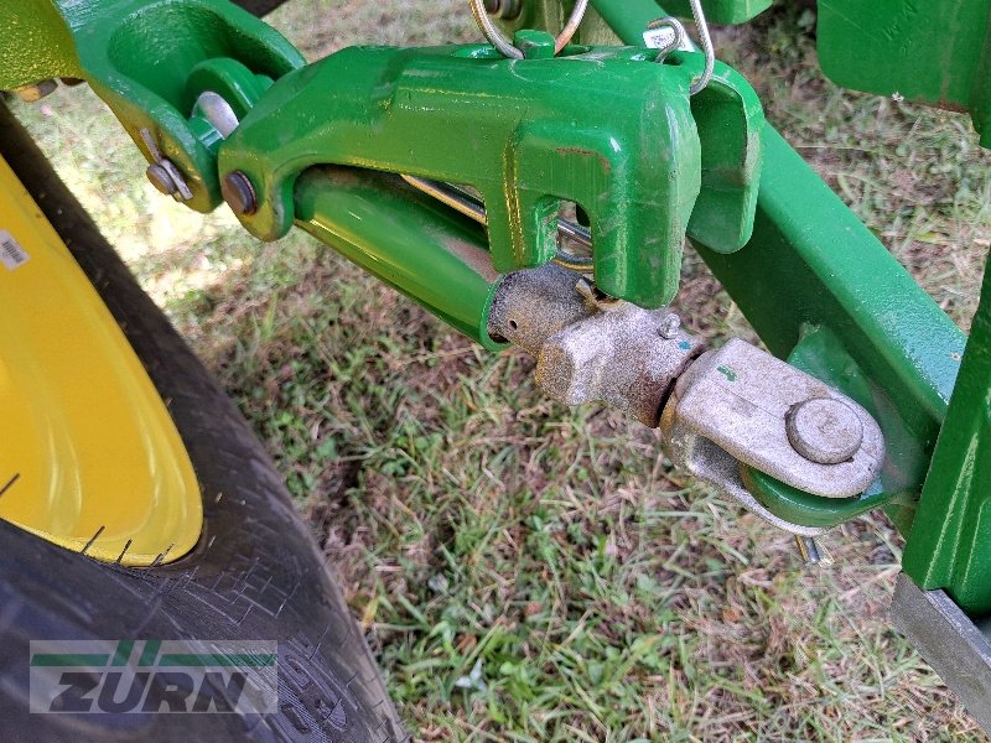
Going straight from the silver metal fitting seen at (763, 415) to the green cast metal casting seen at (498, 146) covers 24.2 cm.
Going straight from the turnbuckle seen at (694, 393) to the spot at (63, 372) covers 59.7 cm.
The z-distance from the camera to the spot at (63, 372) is 118.6 cm.
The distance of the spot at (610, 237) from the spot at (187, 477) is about 53.8 cm.
